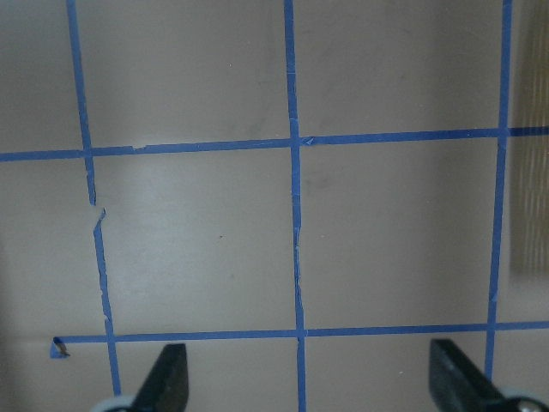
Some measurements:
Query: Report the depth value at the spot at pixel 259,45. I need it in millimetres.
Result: 447
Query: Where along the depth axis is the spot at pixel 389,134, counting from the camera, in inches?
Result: 18.1
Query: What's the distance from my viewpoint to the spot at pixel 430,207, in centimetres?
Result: 47.5
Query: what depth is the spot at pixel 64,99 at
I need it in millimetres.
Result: 464
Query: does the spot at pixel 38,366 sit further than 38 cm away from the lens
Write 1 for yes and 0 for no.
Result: 1
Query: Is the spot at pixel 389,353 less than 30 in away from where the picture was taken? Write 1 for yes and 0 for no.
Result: 1
